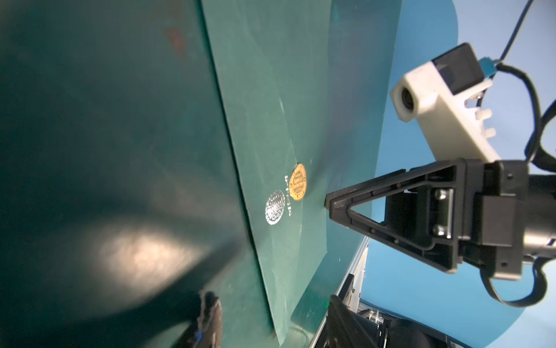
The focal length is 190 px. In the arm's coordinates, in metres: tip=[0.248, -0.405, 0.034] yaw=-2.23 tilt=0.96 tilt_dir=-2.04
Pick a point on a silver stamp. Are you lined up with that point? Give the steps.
Silver stamp: pixel (276, 199)
Where the gripper would land if lowered vertically: (238, 278)
Gap right in the image ≈ 0.035 m
Gap up in the image ≈ 0.033 m
Image right, in the arm's axes = (cos(yaw), sin(yaw)) = (cos(-2.23), sin(-2.23)) = (-0.612, -0.790)
Image up, in the arm's axes = (-sin(yaw), cos(yaw)) = (0.790, -0.612)
Move = gap right · image right + gap up · image up = 0.035 · (-0.612, -0.790) + 0.033 · (0.790, -0.612) = (0.005, -0.048) m
New position = tip + move = (0.248, -0.405) + (0.005, -0.048) = (0.253, -0.453) m
Distance to move = √(0.005² + (-0.048)²) = 0.048 m
Lined up (within 0.02 m)? 0.048 ≥ 0.02, so no
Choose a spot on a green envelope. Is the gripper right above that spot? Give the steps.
Green envelope: pixel (267, 38)
Where the gripper would land if lowered vertically: (238, 278)
Gap right in the image ≈ 0.021 m
Gap up in the image ≈ 0.111 m
Image right, in the arm's axes = (cos(yaw), sin(yaw)) = (cos(-2.23), sin(-2.23)) = (-0.612, -0.790)
Image up, in the arm's axes = (-sin(yaw), cos(yaw)) = (0.790, -0.612)
Move = gap right · image right + gap up · image up = 0.021 · (-0.612, -0.790) + 0.111 · (0.790, -0.612) = (0.075, -0.085) m
New position = tip + move = (0.248, -0.405) + (0.075, -0.085) = (0.323, -0.490) m
Distance to move = √(0.075² + (-0.085)²) = 0.113 m
Lined up (within 0.02 m)? 0.113 ≥ 0.02, so no
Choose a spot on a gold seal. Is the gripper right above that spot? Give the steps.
Gold seal: pixel (298, 180)
Where the gripper would land if lowered vertically: (238, 278)
Gap right in the image ≈ 0.062 m
Gap up in the image ≈ 0.039 m
Image right, in the arm's axes = (cos(yaw), sin(yaw)) = (cos(-2.23), sin(-2.23)) = (-0.612, -0.790)
Image up, in the arm's axes = (-sin(yaw), cos(yaw)) = (0.790, -0.612)
Move = gap right · image right + gap up · image up = 0.062 · (-0.612, -0.790) + 0.039 · (0.790, -0.612) = (-0.007, -0.073) m
New position = tip + move = (0.248, -0.405) + (-0.007, -0.073) = (0.241, -0.478) m
Distance to move = √((-0.007)² + (-0.073)²) = 0.073 m
Lined up (within 0.02 m)? 0.073 ≥ 0.02, so no
